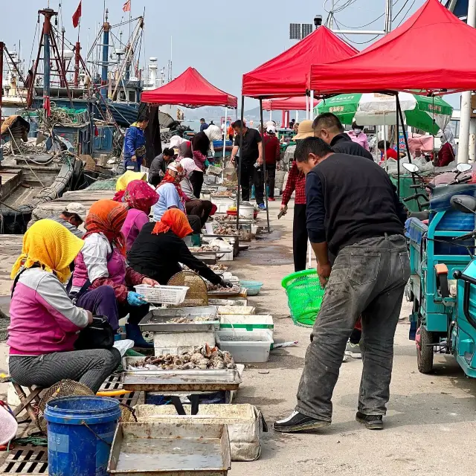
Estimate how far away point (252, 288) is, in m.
10.641
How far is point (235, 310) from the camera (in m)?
8.430
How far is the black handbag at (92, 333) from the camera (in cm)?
555.5
